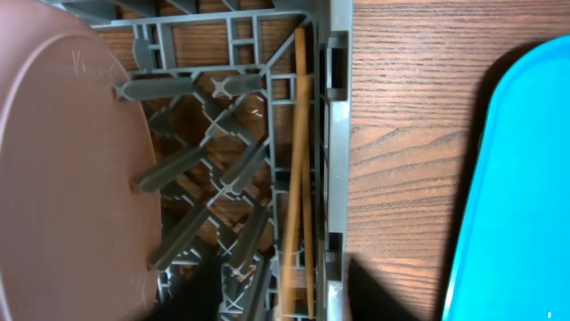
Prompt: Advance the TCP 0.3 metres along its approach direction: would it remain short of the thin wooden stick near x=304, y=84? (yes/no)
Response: no

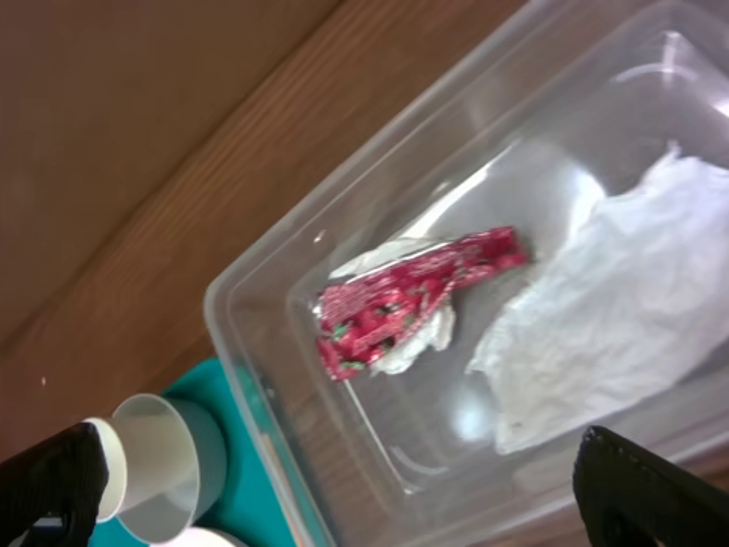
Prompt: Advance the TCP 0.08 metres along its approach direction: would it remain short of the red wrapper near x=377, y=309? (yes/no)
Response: yes

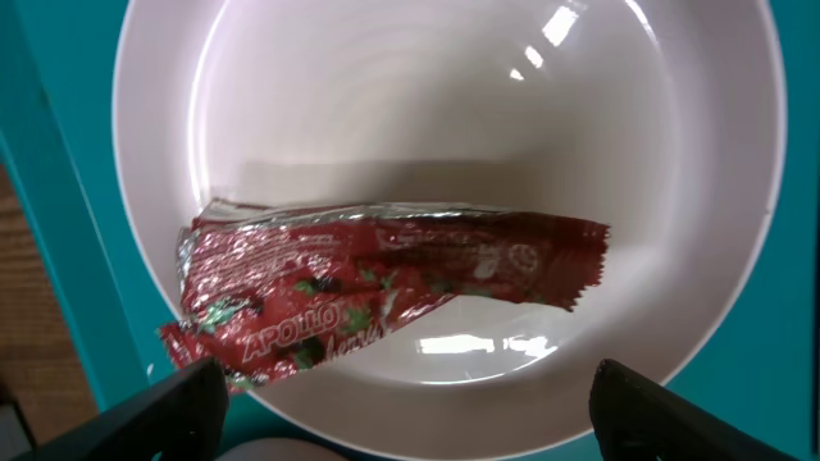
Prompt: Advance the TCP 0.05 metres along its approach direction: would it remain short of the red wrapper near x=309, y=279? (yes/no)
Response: no

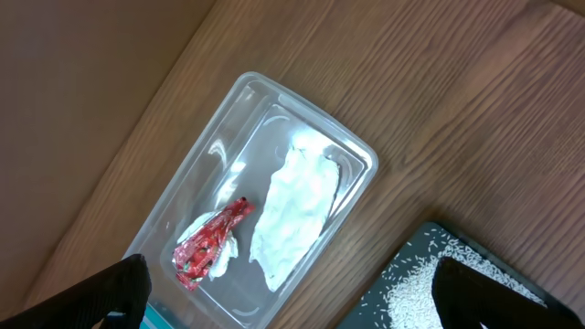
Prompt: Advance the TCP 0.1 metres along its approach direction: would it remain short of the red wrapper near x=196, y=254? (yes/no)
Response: yes

